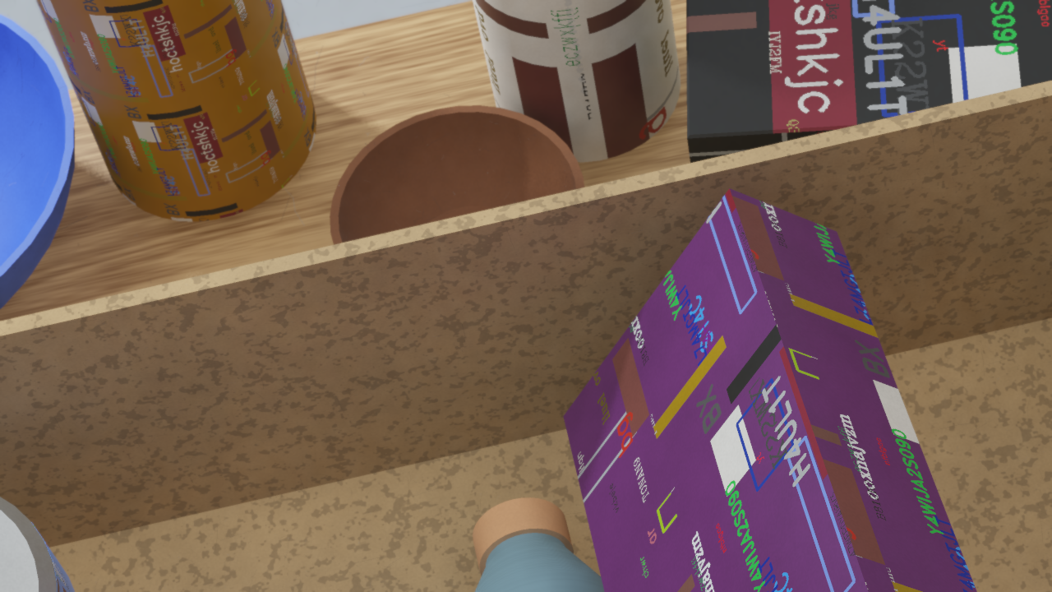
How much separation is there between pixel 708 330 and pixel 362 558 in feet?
0.574

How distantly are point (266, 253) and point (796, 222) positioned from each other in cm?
24.6

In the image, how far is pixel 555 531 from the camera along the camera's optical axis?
31.73 inches

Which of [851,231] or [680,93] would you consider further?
[680,93]

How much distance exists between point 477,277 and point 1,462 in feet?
0.539

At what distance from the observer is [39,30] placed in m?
1.946

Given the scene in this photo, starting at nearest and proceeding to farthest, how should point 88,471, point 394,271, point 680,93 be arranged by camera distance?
1. point 394,271
2. point 88,471
3. point 680,93

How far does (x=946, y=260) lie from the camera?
2.715 feet

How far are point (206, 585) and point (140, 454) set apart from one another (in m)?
0.050

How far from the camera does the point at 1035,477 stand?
0.831 meters

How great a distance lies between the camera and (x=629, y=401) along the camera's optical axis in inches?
29.71

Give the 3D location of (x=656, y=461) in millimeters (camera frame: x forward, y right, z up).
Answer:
(730, 36, -46)

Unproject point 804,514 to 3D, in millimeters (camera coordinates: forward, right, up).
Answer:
(654, 70, -55)

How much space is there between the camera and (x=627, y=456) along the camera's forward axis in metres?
0.745

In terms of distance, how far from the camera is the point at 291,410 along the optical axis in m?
0.828

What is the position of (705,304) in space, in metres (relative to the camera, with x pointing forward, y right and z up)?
(0.734, 0.051, -0.002)

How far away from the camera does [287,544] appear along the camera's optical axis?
33.59 inches

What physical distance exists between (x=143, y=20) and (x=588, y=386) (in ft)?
0.642

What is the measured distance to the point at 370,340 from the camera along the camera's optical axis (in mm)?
806

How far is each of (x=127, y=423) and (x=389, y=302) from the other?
0.095 meters

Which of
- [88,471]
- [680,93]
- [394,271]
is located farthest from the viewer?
[680,93]

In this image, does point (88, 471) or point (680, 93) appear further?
point (680, 93)
